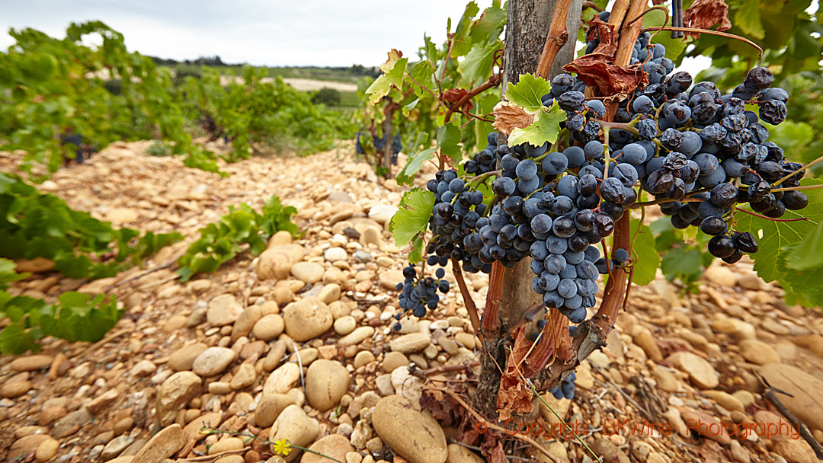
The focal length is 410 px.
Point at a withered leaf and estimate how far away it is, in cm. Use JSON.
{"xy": [513, 381], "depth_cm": 35.8}
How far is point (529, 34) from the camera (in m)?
0.34
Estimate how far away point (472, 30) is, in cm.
44.9
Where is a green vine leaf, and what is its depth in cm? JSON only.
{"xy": [644, 254], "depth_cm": 42.1}
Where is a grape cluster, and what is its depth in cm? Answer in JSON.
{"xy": [611, 180], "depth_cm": 25.7}
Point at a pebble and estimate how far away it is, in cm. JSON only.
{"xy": [176, 394], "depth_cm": 53.7}
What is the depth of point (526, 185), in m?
0.29
